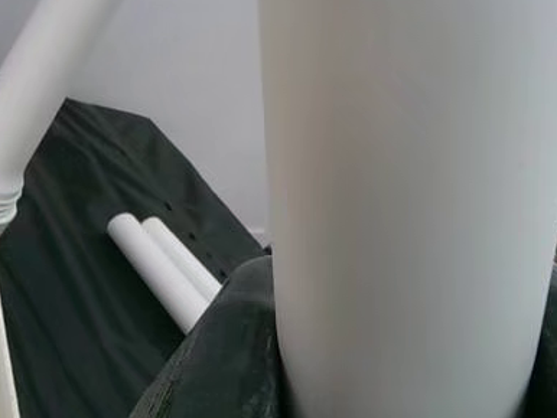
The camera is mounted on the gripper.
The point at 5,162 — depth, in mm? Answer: 376 millimeters
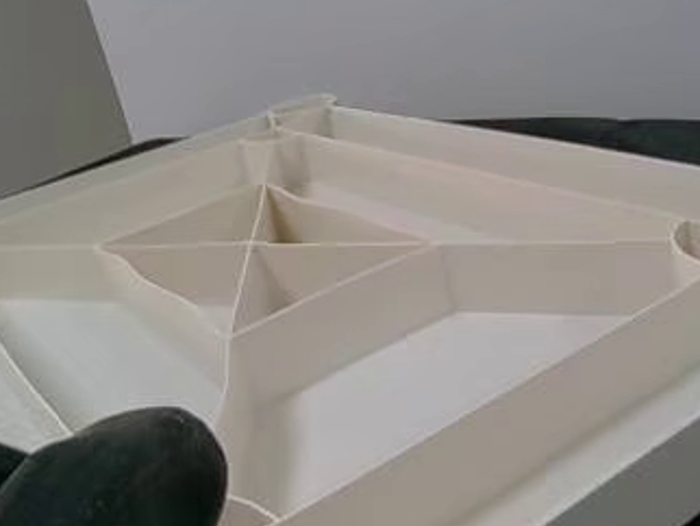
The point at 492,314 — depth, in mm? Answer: 340 millimeters
